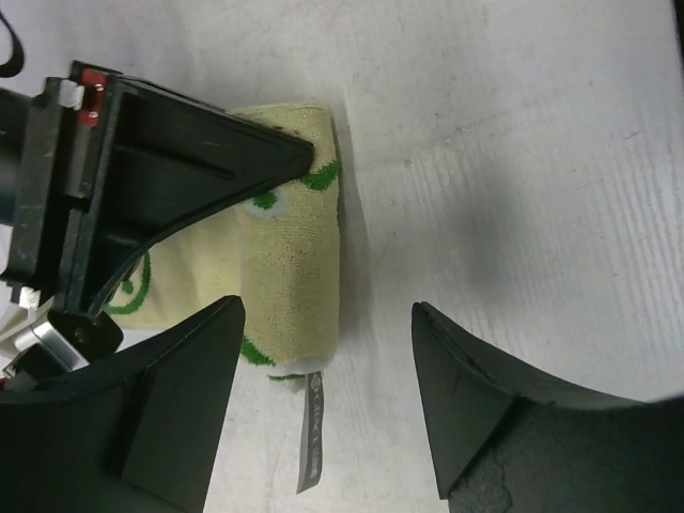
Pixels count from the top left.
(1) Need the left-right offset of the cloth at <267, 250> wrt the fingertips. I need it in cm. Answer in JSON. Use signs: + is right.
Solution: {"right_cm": -2.8}
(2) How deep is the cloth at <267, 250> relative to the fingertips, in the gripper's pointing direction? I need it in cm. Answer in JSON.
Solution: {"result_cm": 4.2}
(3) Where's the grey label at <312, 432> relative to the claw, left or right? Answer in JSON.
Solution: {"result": "left"}
